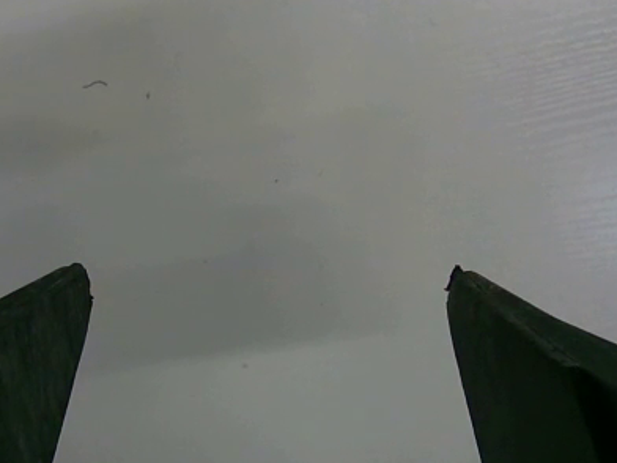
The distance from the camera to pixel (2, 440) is 10.4 centimeters.
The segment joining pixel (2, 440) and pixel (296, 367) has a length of 17.7 centimeters.
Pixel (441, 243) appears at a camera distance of 24.7 centimeters.
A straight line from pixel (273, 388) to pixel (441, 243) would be 10.0 centimeters long.
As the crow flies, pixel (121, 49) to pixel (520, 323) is 18.2 centimeters.
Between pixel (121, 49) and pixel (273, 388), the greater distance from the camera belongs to pixel (273, 388).
